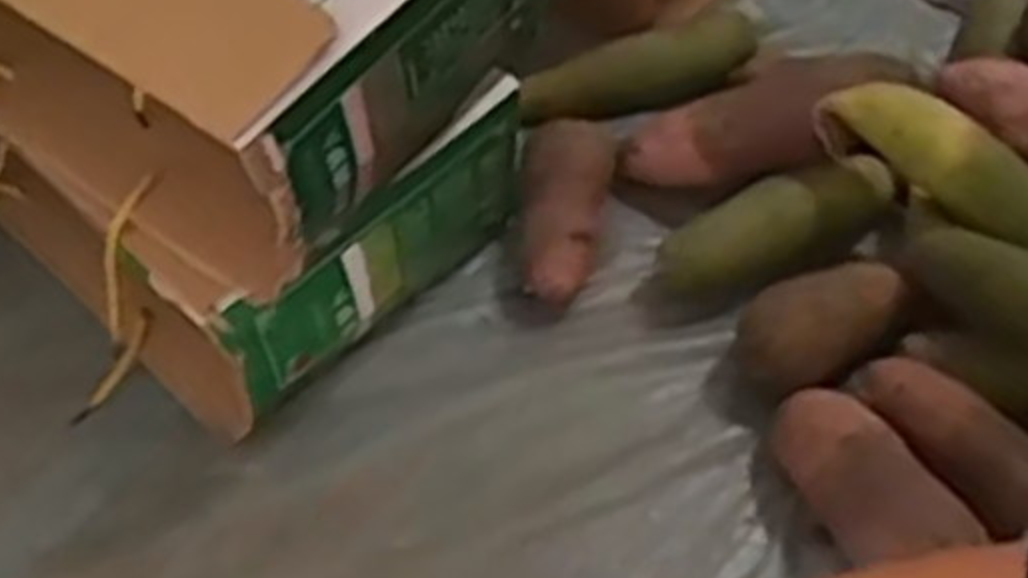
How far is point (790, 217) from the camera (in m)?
0.989
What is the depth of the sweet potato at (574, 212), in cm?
102.9
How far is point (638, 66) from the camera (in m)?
1.072
